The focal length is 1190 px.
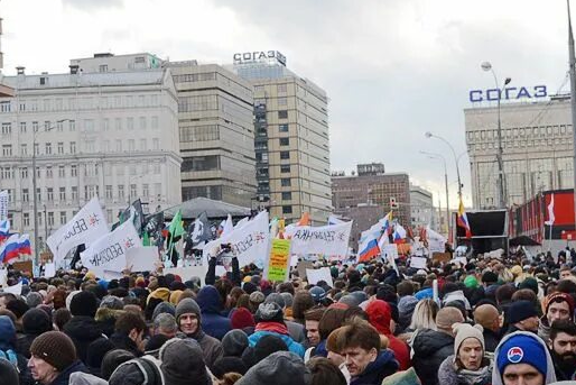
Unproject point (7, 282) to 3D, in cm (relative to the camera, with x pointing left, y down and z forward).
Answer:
(492, 157, 2053)

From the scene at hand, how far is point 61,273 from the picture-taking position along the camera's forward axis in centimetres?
2274

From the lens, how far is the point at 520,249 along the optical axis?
4465 centimetres

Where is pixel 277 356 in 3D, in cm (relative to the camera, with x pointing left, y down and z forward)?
(4, 68, 490)

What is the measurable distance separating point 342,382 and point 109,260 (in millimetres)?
13764

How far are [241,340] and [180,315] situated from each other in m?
1.94

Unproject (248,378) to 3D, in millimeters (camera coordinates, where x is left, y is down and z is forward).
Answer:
(162, 756, 4811)

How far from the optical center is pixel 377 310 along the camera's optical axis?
32.1ft

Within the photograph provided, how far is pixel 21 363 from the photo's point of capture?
9.29 meters

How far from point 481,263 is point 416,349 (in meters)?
20.9

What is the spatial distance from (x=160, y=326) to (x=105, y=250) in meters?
9.90

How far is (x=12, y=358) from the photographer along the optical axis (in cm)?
852

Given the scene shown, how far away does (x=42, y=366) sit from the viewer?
711cm

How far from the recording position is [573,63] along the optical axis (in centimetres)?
3088

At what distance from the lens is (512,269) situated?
2048 cm

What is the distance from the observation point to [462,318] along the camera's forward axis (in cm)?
944

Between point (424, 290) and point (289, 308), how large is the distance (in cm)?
393

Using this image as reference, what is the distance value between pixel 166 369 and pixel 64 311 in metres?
5.04
